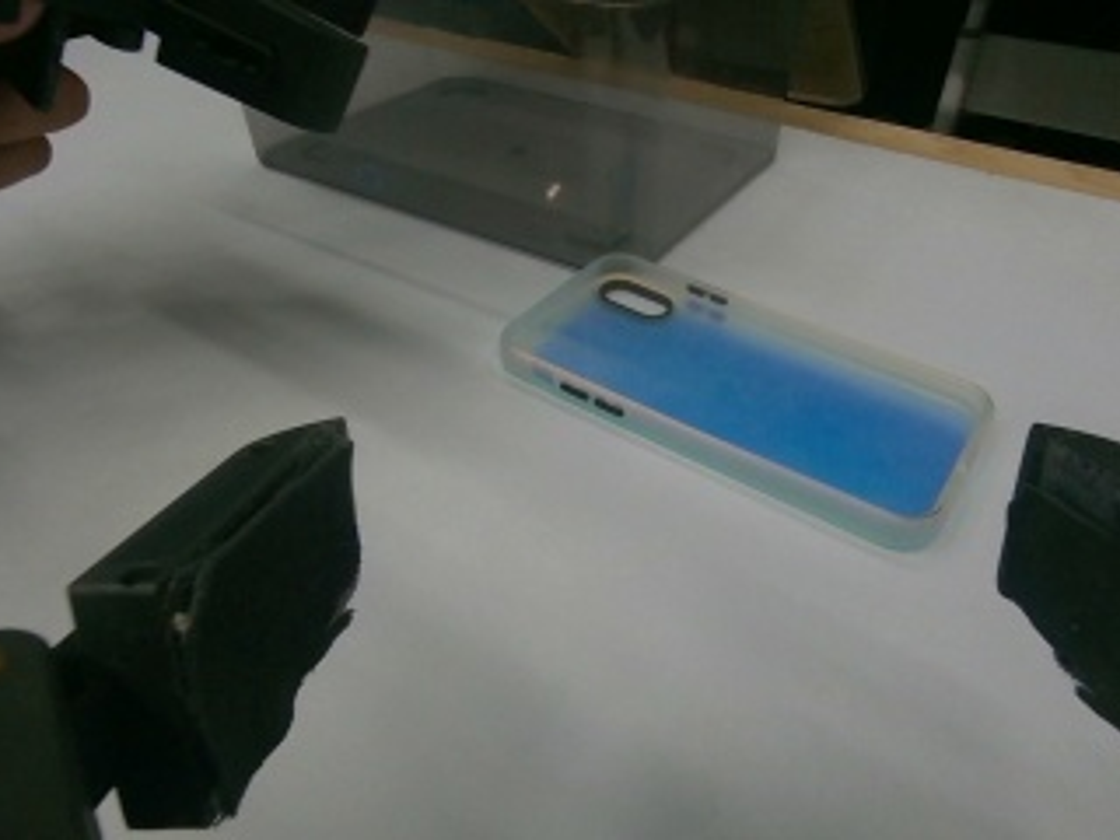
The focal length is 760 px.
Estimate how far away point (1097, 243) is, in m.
0.330
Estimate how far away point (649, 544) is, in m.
0.200
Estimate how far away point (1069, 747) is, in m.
0.160
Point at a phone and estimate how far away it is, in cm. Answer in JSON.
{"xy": [831, 425], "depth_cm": 23.3}
